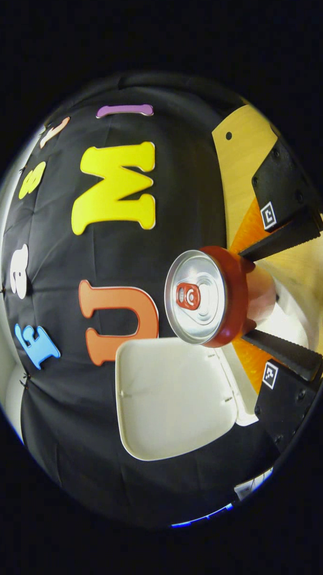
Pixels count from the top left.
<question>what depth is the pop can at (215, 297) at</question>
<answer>Around 8.2 centimetres.</answer>
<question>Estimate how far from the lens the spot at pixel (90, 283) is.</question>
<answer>Around 43.2 centimetres.</answer>
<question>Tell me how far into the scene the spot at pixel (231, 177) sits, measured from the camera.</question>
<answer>Around 47.4 centimetres.</answer>
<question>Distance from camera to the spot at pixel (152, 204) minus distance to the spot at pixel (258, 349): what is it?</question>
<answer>Around 32.5 centimetres.</answer>
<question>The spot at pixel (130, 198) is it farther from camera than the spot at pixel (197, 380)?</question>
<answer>Yes.</answer>
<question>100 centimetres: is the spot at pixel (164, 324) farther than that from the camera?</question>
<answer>No.</answer>
